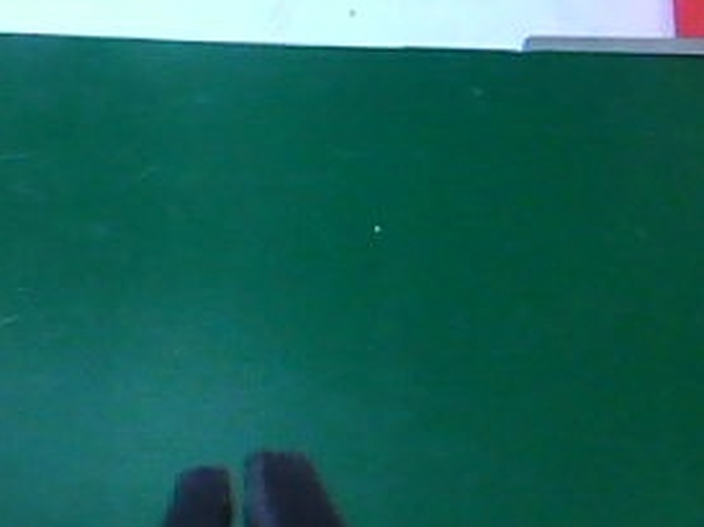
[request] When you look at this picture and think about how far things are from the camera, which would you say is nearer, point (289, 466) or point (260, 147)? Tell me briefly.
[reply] The closer one is point (289, 466).
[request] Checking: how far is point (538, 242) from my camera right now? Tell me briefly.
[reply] Estimated at 31.4 cm.
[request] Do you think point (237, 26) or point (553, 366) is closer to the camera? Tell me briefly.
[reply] Should be point (553, 366).
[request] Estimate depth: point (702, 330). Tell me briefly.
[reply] That's 30.5 cm.
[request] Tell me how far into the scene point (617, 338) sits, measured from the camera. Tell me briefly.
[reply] Approximately 30.5 cm.
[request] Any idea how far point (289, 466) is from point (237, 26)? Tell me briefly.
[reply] It's about 31.8 cm.
